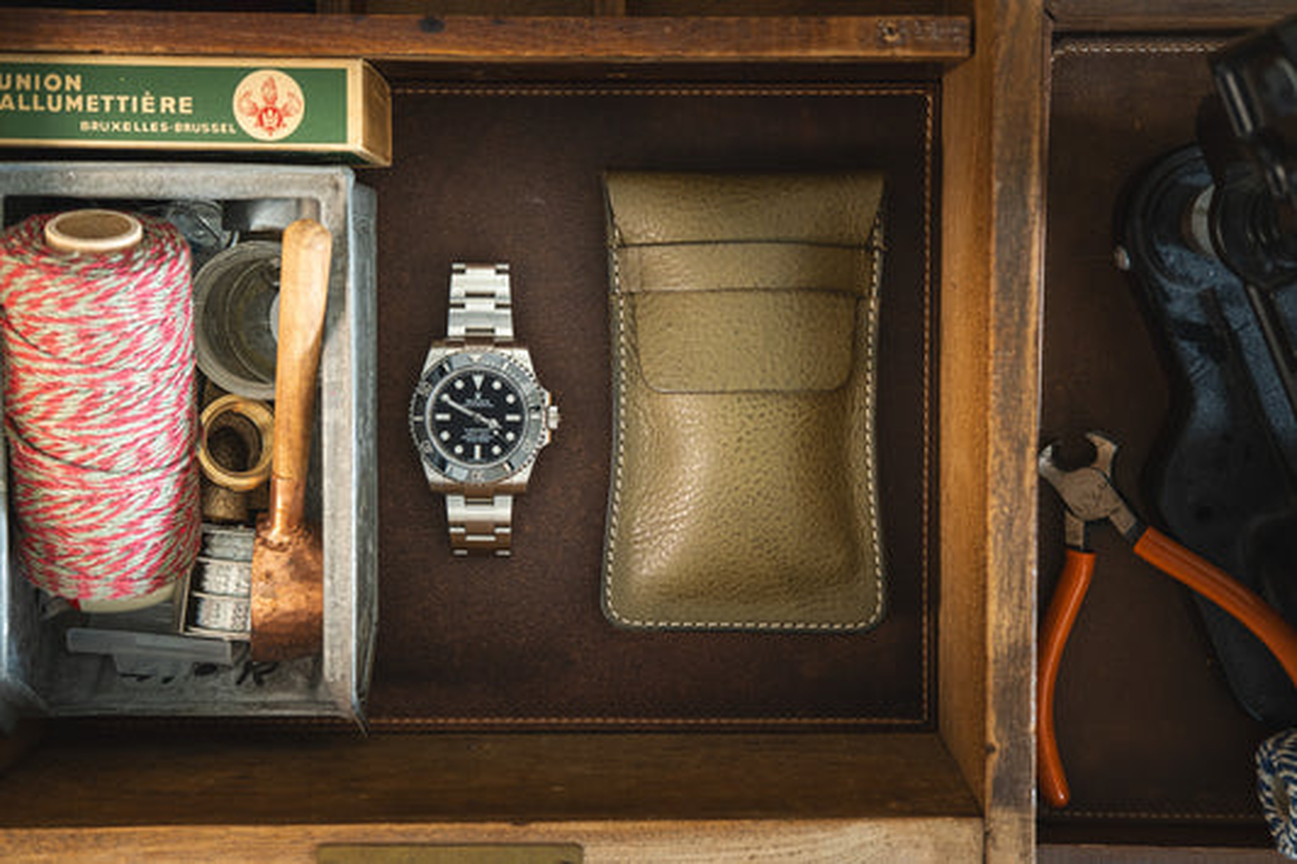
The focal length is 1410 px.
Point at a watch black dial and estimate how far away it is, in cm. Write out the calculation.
Pixel: (475, 417)
Opposite edges: (431, 397), (521, 439)
Span in the image = sqrt((521 - 431)**2 + (439 - 397)**2) = 99 px
Actual span ~ 3.0 cm
Depth = focal length * actual span / span in the image = 1410 * 3.0 / 99 = 42.7 cm
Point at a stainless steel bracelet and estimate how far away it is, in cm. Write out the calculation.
Pixel: (495, 329)
Opposite edges: (480, 266), (480, 551)
Span in the image = 551 - 266 = 285 px
Actual span ~ 8.7 cm
Depth = focal length * actual span / span in the image = 1410 * 8.7 / 285 = 43.0 cm
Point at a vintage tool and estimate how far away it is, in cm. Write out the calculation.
Pixel: (290, 458)
Opposite edges: (281, 658), (305, 220)
Span in the image = sqrt((305 - 281)**2 + (658 - 220)**2) = 439 px
Actual span ~ 12.3 cm
Depth = focal length * actual span / span in the image = 1410 * 12.3 / 439 = 39.5 cm
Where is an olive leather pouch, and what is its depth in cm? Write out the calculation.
Pixel: (745, 402)
Opposite edges: (740, 626), (745, 178)
Span in the image = sqrt((745 - 740)**2 + (626 - 178)**2) = 448 px
Actual span ~ 13.6 cm
Depth = focal length * actual span / span in the image = 1410 * 13.6 / 448 = 42.8 cm
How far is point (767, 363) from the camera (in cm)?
42.3
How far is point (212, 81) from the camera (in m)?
0.380
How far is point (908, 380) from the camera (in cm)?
44.2
